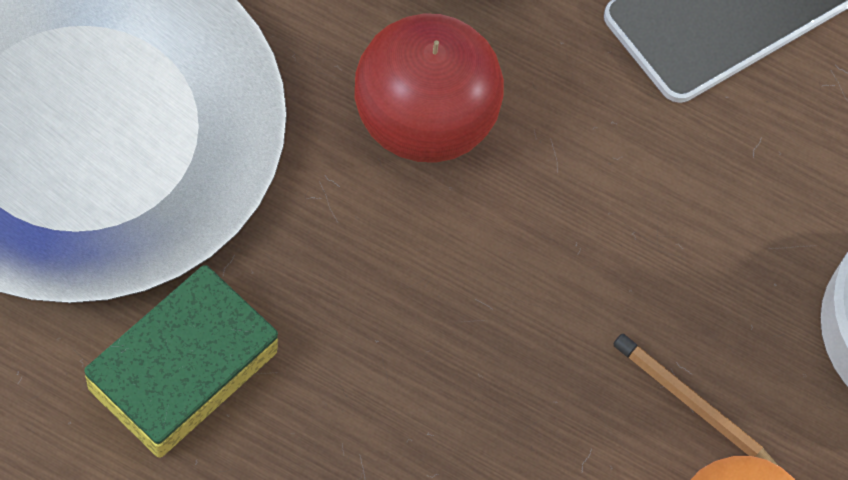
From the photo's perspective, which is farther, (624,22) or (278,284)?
(624,22)

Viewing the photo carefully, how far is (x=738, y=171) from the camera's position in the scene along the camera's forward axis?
3.639 ft

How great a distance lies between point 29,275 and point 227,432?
136 millimetres

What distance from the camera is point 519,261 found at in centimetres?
107.3

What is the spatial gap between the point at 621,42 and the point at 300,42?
0.621 ft

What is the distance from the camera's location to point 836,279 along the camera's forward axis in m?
1.049

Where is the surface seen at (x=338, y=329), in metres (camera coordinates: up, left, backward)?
(-0.049, 0.046, -1.046)

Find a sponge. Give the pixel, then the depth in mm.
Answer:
(181, 360), 1002 mm

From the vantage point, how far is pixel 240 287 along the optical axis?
1052mm

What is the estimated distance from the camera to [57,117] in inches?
42.67

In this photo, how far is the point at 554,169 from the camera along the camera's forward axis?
110.0 centimetres

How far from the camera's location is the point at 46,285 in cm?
102.5

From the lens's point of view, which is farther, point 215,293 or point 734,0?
point 734,0

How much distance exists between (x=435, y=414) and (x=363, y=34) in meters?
0.239

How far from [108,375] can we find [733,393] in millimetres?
336

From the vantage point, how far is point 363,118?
1063 mm

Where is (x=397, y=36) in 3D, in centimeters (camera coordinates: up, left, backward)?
(11.0, 1.4, -104.7)

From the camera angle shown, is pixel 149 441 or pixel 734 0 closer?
pixel 149 441
